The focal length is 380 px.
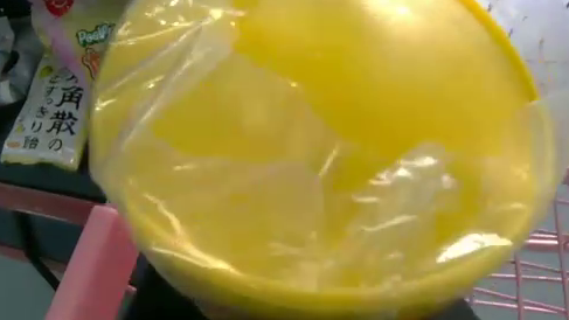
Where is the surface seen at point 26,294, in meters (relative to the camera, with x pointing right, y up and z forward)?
(-0.638, -0.335, 0.891)

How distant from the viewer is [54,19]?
32.4 centimetres

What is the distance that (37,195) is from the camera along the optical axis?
1.438 ft

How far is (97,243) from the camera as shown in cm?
14.9

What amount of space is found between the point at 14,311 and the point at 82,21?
2.935 ft

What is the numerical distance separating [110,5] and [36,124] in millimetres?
245

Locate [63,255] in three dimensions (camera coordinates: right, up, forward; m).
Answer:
(-0.511, -0.221, 0.845)

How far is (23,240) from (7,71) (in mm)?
516

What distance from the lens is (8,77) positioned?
51.7 cm

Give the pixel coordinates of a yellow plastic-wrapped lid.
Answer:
(344, 126)

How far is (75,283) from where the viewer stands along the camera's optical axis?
0.142 meters

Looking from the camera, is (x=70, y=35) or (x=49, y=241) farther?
(x=49, y=241)

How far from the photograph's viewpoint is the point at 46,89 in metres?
0.481

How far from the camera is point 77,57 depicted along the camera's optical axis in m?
0.335

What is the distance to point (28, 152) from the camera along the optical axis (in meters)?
0.448

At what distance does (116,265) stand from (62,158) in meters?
0.349
